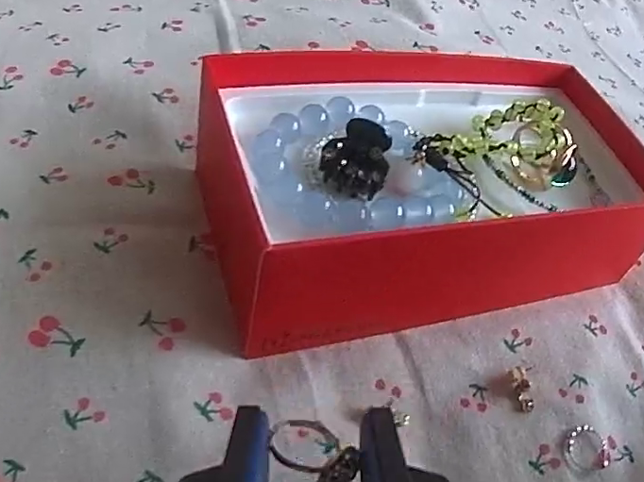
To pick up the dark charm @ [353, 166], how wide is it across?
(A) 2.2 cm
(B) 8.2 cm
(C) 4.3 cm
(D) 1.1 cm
(A) 2.2 cm
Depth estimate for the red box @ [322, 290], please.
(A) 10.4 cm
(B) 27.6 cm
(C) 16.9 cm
(C) 16.9 cm
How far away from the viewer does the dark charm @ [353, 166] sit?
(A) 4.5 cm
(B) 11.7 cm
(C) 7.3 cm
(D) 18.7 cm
(D) 18.7 cm
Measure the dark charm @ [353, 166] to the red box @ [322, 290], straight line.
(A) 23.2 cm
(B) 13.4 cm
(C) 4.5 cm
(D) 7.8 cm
(C) 4.5 cm
